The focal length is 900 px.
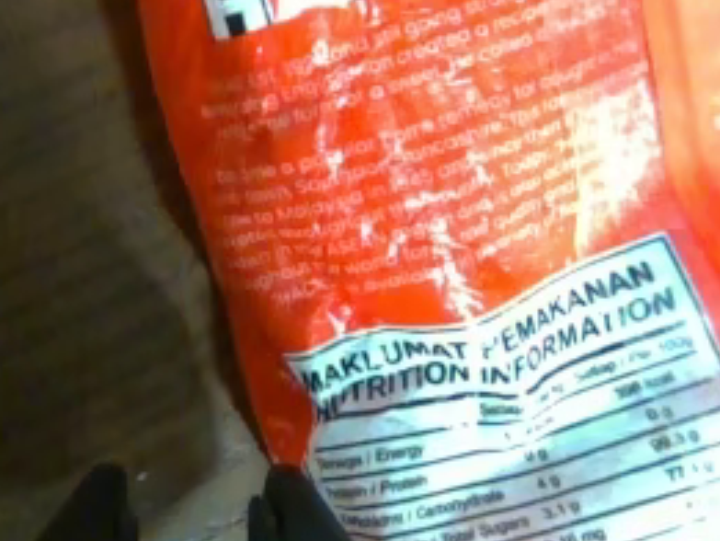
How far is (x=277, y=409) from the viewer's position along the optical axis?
9.8 cm

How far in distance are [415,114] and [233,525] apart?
0.180 ft

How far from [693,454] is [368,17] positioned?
0.057 metres

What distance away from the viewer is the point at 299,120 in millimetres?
88

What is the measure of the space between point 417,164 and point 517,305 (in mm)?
18

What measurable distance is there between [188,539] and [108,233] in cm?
3.8

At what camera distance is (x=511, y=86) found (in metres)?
0.093

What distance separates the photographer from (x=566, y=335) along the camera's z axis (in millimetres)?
99

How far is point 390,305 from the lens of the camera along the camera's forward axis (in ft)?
0.307

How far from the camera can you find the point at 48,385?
0.099 metres

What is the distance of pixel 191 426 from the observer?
0.354 feet

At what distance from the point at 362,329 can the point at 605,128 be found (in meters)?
0.033

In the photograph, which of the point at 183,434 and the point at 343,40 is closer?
the point at 343,40

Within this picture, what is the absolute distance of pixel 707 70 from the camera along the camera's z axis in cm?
10.3

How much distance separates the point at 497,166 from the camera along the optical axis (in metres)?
0.094

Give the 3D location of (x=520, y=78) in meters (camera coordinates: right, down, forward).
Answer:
(0.016, -0.019, 0.093)

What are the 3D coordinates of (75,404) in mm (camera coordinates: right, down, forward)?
(-33, 16, 101)

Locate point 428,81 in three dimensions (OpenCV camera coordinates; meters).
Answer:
(0.006, -0.019, 0.090)
